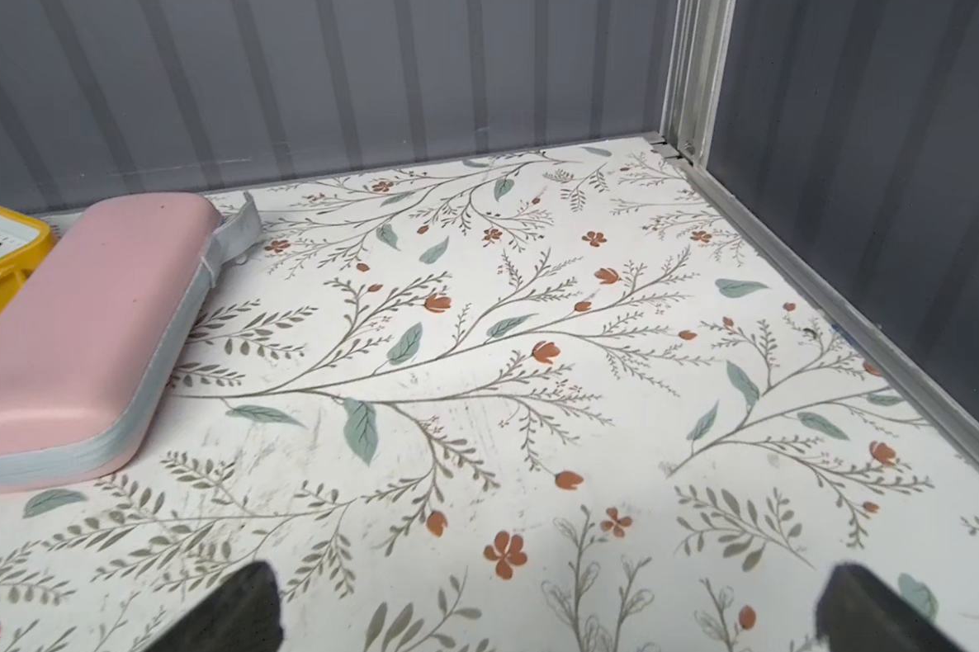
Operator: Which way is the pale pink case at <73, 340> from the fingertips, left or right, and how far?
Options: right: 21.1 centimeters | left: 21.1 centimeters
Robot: left: 21.1 centimeters
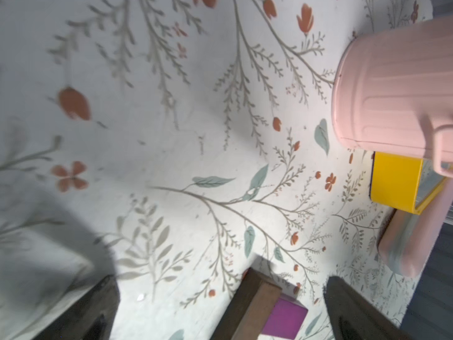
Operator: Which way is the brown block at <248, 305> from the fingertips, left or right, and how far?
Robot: Right: 1.7 centimeters
